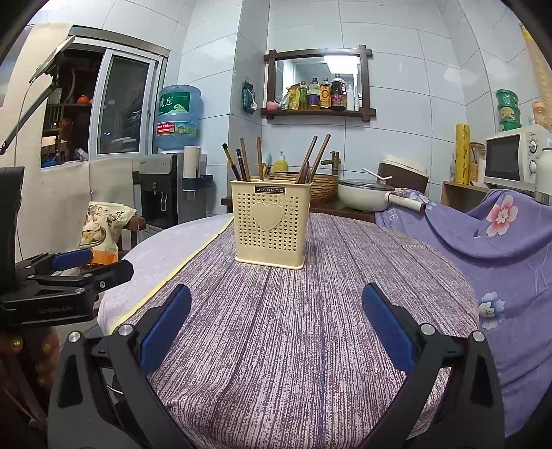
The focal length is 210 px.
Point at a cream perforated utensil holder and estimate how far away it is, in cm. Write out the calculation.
Location: (271, 211)
Endpoints: (234, 220), (306, 226)
Apparent span = √((306 − 234)² + (226 − 220)²) = 72 px
Physical span ≈ 13.1 cm
Distance = focal length × physical span / apparent span = 210 × 13.1 / 72 = 38.2 cm
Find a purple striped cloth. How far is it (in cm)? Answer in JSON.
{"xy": [276, 357], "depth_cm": 18.5}
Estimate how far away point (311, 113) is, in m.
1.223
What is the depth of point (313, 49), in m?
1.080
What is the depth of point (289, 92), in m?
1.209
